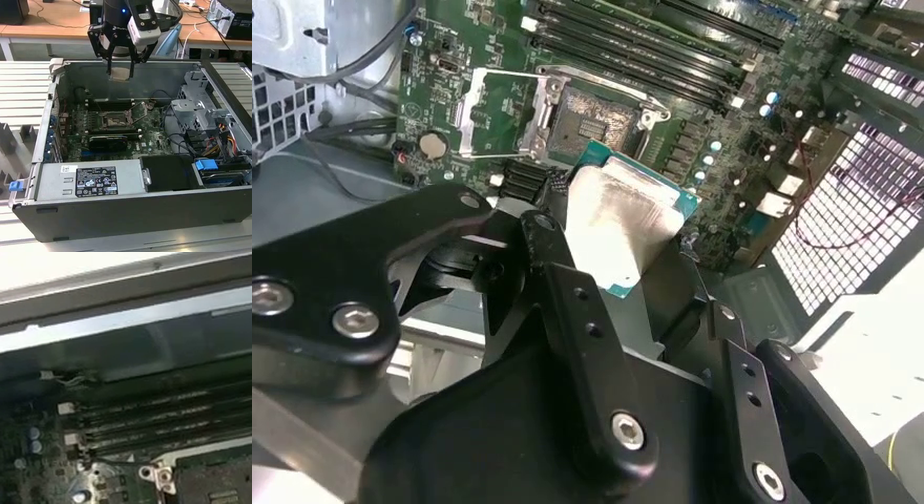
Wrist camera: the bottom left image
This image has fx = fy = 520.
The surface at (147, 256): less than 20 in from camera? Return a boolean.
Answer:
true
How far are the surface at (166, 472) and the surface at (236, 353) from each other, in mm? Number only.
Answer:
90
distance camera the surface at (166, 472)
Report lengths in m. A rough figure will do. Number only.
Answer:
0.33
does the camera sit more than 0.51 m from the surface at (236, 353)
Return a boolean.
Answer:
false
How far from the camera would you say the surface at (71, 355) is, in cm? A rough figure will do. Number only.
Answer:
29
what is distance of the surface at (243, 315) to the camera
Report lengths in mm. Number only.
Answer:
252
